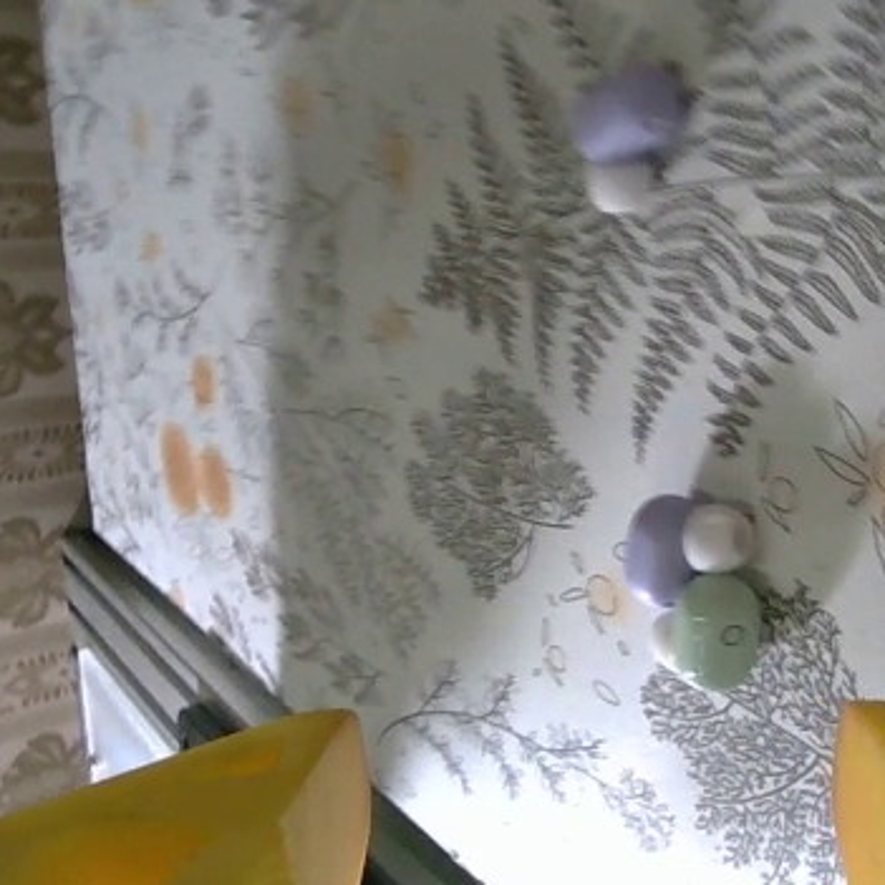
Along the approach vector, what's the offset from the TCP to the purple earbud at pixel (664, 543)? A rough figure will do. Don't use digits. eight centimetres
Please estimate how far the green earbud at pixel (717, 631) lies ahead of the gripper tips along its pointing axis. A rough figure will do. Don't use digits. seven centimetres
Where's the green earbud at pixel (717, 631) relative to the claw, left or right? right
can u tell if the purple earbud at pixel (664, 543) is left or right of gripper right
